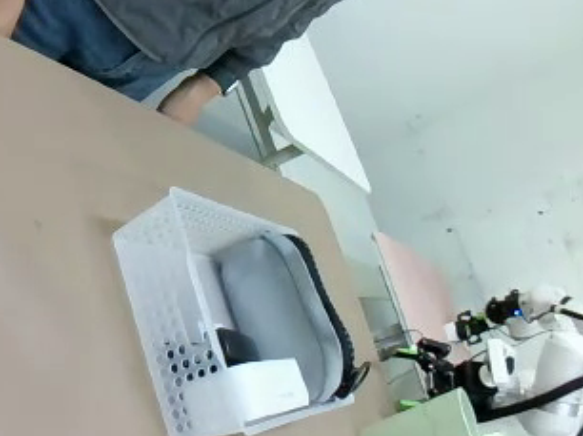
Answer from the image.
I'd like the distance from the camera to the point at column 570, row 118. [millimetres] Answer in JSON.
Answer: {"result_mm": 3246}
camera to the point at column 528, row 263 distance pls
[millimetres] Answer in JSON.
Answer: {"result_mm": 3199}
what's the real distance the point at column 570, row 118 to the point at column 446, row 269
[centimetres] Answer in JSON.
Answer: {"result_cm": 98.1}
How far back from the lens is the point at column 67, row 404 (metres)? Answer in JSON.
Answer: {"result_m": 0.448}
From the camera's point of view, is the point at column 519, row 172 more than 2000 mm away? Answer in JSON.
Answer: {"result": true}
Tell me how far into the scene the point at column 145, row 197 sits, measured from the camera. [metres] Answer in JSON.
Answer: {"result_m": 0.681}
